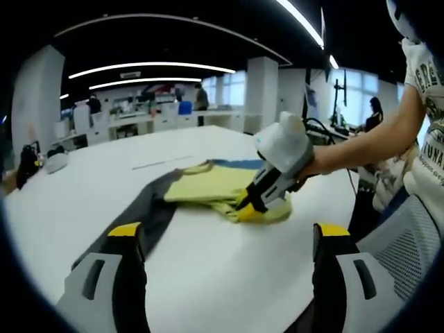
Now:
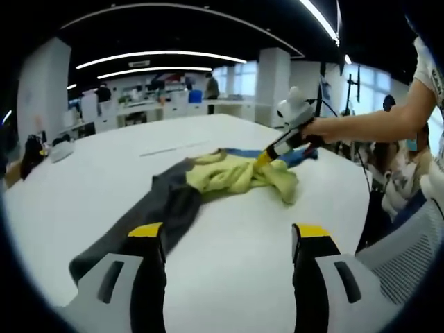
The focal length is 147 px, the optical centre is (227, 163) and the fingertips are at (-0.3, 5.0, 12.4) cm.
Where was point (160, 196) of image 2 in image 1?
[146, 203]
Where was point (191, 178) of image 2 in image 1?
[179, 187]
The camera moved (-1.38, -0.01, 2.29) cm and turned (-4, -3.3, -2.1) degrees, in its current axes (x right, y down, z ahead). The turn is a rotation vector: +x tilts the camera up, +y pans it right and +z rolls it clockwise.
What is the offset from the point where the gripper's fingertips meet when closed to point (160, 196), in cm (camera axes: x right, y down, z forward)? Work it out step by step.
Same point in image 1: (146, 203)
Lens distortion: too large to triangulate
Depth by eye ≈ 26.8 cm
Right of the camera ≈ -13.5 cm
Down from the camera ≈ 6.5 cm
Offset = (right, down, depth) − fingertips = (-13.5, 6.5, 26.8) − (-0.3, 5.0, 12.4) = (-13.2, 1.5, 14.4) cm
If I closed now, would that point be between the fingertips? no
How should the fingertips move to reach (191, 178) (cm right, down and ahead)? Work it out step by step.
Same point in image 1: (179, 187)
Lens distortion: small
Corrected for the turn = (179, 187) rotated by (4, 3.3, 2.1) degrees = (188, 175)
Disparity in x = 188 − 191 = -3 px, too small to triangulate
Depth by eye ≈ 32.5 cm
Right of the camera = (x − centre x) × depth / focal length = (191 − 227) × 32.5 / 147 = -8.0 cm
Down from the camera = (y − centre y) × depth / focal length = (178 − 163) × 32.5 / 147 = 3.3 cm
Offset = (right, down, depth) − fingertips = (-8.0, 3.3, 32.5) − (-0.3, 5.0, 12.4) = (-7.7, -1.7, 20.1) cm
If I closed now, would that point be between the fingertips? no
